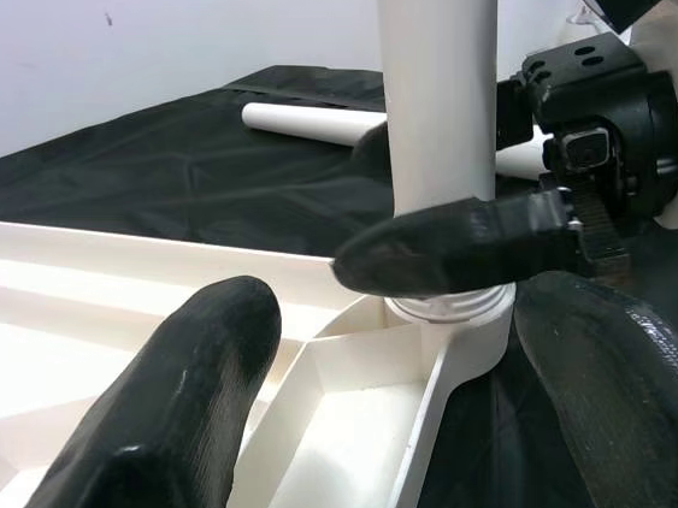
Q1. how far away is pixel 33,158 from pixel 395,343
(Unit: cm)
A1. 49.8 cm

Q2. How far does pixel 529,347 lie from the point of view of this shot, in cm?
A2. 9.7 cm

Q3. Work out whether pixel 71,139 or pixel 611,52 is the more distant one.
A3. Pixel 71,139

